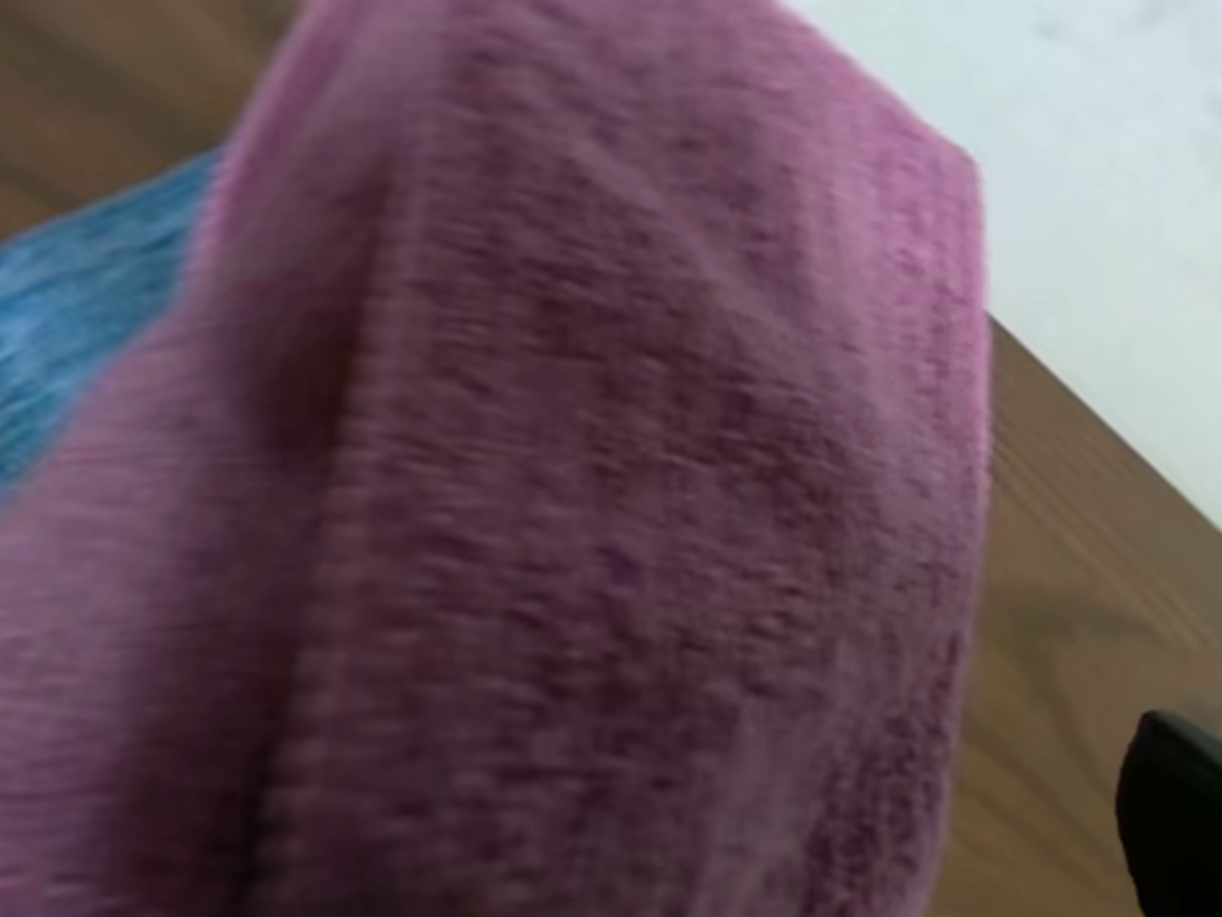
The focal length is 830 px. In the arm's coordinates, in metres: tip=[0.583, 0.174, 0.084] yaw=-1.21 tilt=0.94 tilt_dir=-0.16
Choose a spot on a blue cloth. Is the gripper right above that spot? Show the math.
Blue cloth: at (29, 345)
Where the gripper would land: (473, 743)
Error right in the image ≈ -0.084 m
Error up in the image ≈ 0.061 m
Image right, in the arm's axes = (cos(yaw), sin(yaw)) = (cos(-1.21), sin(-1.21)) = (0.353, -0.936)
Image up, in the arm's axes = (-sin(yaw), cos(yaw)) = (0.936, 0.353)
Move = error right · image right + error up · image up = -0.084 · (0.353, -0.936) + 0.061 · (0.936, 0.353) = (0.027, 0.100) m
Target = tip + move = (0.583, 0.174) + (0.027, 0.100) = (0.610, 0.274) m
Length of the move = √(0.027² + 0.100²) = 0.104 m
Lined up (within 0.02 m)? 0.104 ≥ 0.02, so no
